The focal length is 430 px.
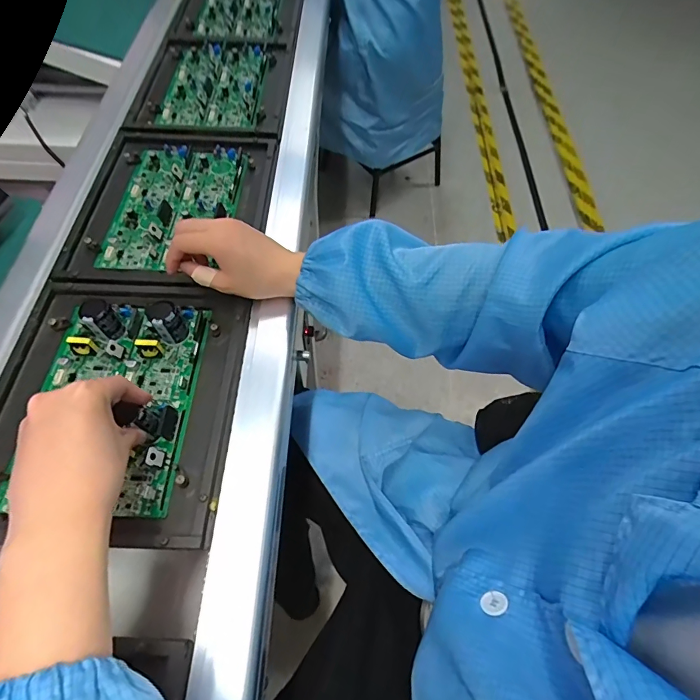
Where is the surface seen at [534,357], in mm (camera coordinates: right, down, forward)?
(181, 7, 417)

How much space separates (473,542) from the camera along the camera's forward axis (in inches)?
15.12

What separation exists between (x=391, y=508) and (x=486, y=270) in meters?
0.29

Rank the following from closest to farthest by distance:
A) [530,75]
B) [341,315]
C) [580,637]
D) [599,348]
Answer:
[580,637] → [599,348] → [341,315] → [530,75]

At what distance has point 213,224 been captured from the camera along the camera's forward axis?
0.43 meters

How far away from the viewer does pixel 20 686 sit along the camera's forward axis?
19.9 cm

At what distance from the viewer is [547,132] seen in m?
1.98

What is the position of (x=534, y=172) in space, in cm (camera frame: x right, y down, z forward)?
(78.3, -75.4, 180.5)

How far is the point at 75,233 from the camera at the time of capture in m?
0.52

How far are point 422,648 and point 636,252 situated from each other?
1.134 ft

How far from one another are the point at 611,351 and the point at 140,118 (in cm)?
70.3

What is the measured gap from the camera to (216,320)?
477 millimetres

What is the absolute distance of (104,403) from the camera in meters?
0.31

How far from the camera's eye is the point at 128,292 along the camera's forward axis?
0.48 meters

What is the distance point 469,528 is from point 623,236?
286 millimetres

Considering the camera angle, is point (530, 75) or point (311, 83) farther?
point (530, 75)

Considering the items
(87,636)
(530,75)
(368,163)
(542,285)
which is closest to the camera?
(87,636)

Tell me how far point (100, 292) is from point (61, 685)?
1.272ft

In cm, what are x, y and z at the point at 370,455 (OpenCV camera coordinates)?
(2.7, 14.0, 56.5)

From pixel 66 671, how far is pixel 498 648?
0.804 feet

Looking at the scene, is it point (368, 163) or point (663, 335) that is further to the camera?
point (368, 163)

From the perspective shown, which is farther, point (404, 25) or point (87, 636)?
point (404, 25)

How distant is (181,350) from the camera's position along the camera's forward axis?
1.496 feet
